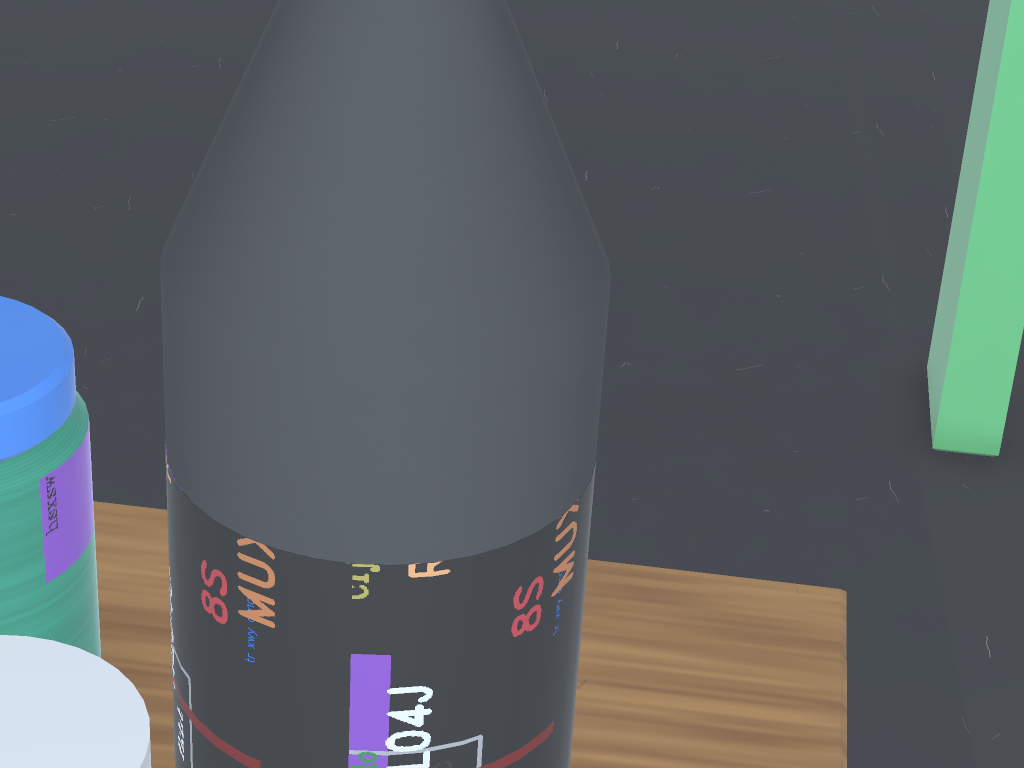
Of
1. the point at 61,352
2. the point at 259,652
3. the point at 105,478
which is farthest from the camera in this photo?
the point at 105,478

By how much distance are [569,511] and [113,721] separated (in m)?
0.186

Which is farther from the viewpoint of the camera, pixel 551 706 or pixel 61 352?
pixel 61 352

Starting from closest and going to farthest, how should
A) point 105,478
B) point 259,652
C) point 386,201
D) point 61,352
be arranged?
point 386,201, point 259,652, point 61,352, point 105,478

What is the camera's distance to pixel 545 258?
352mm

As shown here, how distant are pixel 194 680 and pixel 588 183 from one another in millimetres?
1904

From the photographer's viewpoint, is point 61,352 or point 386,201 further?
point 61,352

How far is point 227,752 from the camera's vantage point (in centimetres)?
39.2

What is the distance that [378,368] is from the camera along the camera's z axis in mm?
342

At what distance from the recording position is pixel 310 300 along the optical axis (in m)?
0.342

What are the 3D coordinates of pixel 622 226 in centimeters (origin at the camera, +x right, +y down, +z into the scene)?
(10.9, -15.6, 219.3)

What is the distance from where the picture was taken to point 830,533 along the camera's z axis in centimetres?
174.2

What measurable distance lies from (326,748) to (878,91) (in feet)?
7.314

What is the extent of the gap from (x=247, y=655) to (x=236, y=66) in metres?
2.168

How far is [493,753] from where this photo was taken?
15.34 inches

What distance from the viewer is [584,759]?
552 millimetres

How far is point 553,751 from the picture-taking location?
0.406 metres

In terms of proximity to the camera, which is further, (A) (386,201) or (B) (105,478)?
(B) (105,478)

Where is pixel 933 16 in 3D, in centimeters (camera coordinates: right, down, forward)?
(52.3, -45.6, 274.6)

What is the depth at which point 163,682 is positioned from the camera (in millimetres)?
570

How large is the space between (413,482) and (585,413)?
3.5 cm

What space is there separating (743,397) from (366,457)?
158.3 centimetres

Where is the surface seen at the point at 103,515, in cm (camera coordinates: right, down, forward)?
(-11.7, 3.8, 63.3)
